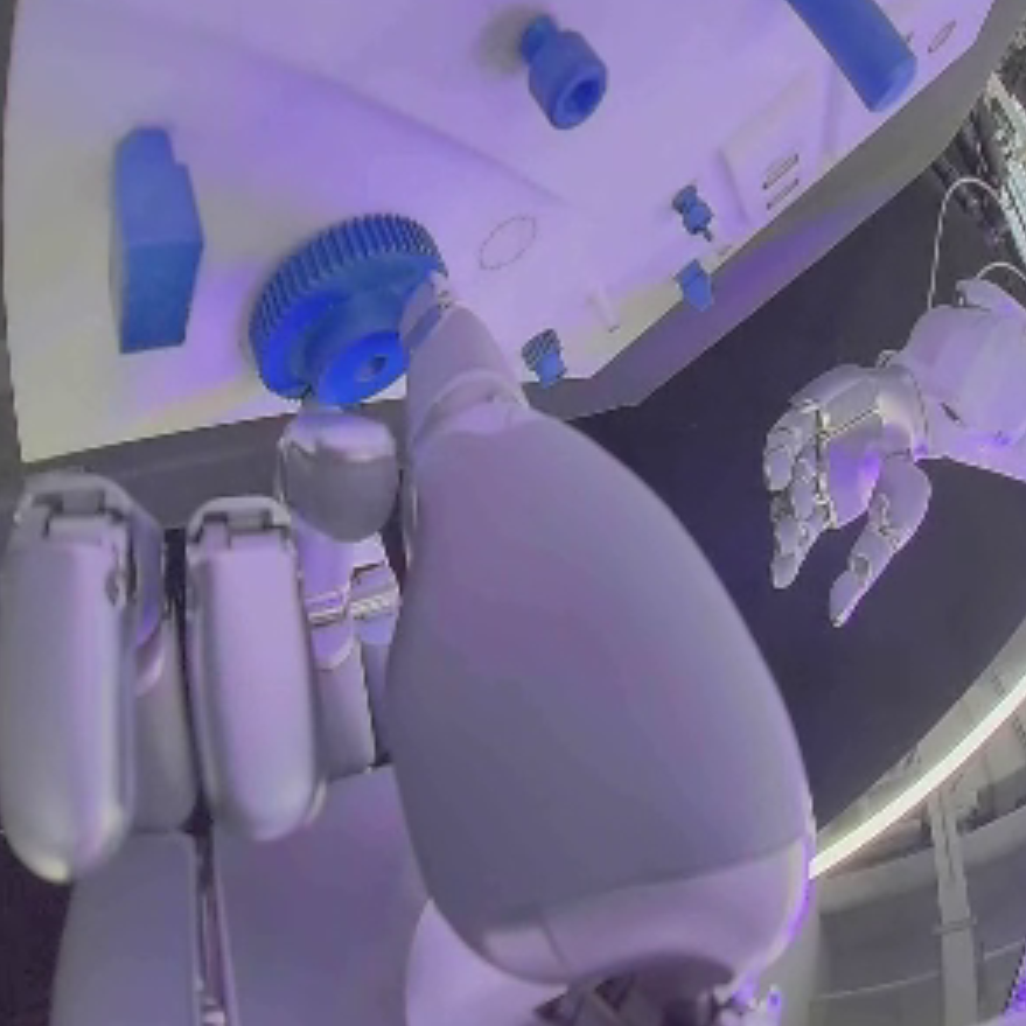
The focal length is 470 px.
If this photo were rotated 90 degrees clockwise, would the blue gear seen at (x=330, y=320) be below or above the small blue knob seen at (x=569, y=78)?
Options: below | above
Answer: above
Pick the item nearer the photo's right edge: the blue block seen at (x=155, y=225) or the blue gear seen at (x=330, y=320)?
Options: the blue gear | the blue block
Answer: the blue gear
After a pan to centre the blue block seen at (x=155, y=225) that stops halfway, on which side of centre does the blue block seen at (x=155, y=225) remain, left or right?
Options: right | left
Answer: left
